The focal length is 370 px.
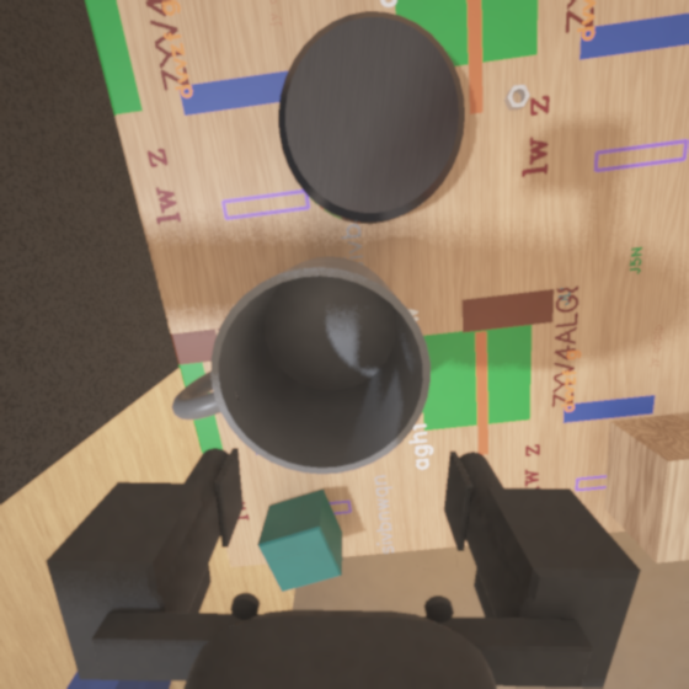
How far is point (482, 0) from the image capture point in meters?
0.181

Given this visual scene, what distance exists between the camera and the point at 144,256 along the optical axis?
2.484 feet

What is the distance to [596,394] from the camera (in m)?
0.237

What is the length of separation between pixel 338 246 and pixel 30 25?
0.678m

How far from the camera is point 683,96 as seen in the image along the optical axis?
0.191 m

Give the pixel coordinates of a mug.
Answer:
(316, 369)

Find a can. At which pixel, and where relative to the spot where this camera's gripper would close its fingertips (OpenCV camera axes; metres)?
(370, 117), offset (0.012, -0.144, 0.044)

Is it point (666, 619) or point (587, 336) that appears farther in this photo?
point (666, 619)

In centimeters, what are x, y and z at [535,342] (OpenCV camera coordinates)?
(11.8, -0.1, 22.8)

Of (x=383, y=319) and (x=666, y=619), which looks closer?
(x=383, y=319)

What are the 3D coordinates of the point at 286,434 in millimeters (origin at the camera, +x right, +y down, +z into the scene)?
(-27, 42, 172)

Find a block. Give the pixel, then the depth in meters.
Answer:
(302, 540), 0.224 meters

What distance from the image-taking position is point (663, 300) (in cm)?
22.0

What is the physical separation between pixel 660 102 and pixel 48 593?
7.187 feet

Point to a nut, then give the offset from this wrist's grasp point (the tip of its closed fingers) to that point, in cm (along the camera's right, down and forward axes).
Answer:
[523,97], offset (9.2, -17.0, 6.9)

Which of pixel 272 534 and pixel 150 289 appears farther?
pixel 150 289

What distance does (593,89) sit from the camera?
0.191 meters

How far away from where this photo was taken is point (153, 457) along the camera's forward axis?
1.314 metres

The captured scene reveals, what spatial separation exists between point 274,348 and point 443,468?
140 mm

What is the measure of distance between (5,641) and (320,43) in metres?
2.433

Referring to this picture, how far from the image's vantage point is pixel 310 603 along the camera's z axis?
48.6cm
